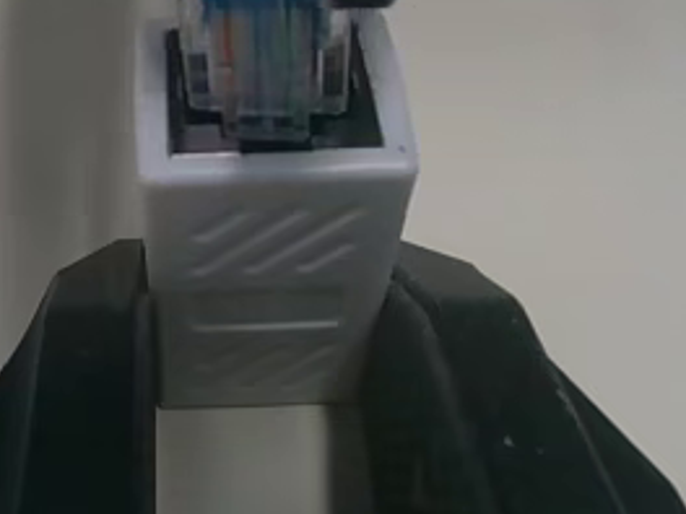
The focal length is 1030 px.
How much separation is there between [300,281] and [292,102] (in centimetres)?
1.6

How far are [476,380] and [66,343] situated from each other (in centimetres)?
2.9

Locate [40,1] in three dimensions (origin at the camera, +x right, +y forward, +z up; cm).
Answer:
(-3.9, 12.6, 3.3)

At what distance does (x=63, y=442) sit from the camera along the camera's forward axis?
0.214 ft

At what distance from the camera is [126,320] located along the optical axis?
0.077m

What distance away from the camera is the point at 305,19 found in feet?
0.229

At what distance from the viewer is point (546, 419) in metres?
0.071

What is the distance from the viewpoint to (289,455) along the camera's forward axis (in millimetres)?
95

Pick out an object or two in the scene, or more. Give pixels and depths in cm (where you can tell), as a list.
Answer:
- white coupler (276, 234): 7.7 cm
- clear plug (248, 48)

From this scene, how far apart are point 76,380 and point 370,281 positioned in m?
0.025

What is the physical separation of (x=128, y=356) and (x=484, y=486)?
25 millimetres

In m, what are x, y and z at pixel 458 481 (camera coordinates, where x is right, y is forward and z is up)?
(0.007, 0.069, -0.014)

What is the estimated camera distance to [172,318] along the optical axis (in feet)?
0.277

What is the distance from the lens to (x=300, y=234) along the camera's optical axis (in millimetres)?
77

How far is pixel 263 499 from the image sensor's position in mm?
92
